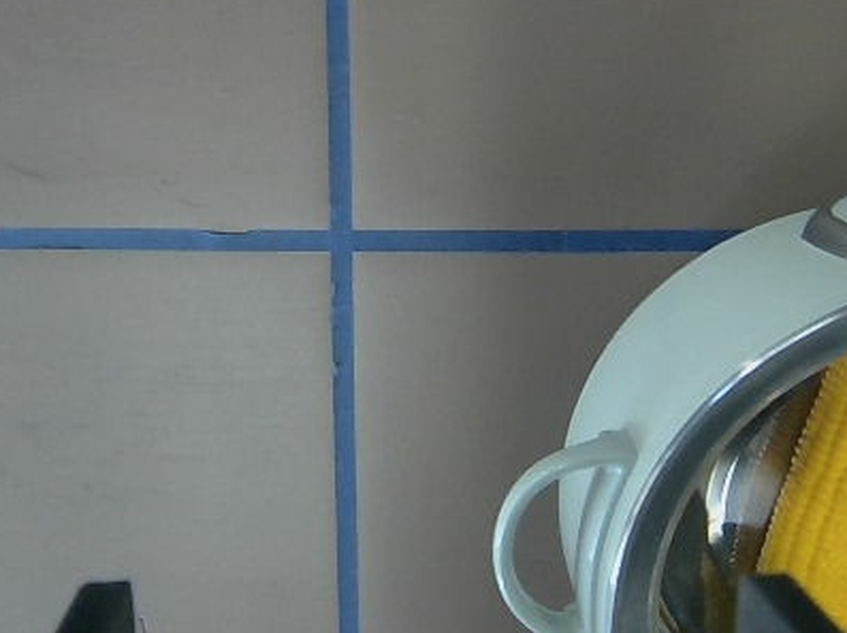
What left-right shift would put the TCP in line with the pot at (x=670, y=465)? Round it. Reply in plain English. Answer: The left/right displacement of the pot at (x=670, y=465) relative to the tool tip is 3 in right.
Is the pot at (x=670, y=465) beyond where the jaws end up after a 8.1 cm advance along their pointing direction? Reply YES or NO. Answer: YES
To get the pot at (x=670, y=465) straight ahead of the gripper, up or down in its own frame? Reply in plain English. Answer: To aim directly at the pot at (x=670, y=465), the end effector must shift, in its own frame, down.
